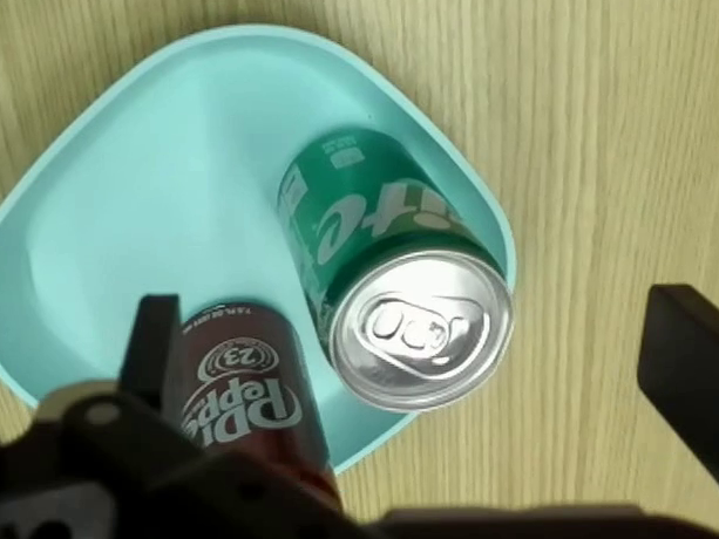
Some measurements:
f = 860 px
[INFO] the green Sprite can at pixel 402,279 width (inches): 2
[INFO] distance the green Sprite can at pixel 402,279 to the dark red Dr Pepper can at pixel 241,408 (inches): 3
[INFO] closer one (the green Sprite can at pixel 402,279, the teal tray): green Sprite can
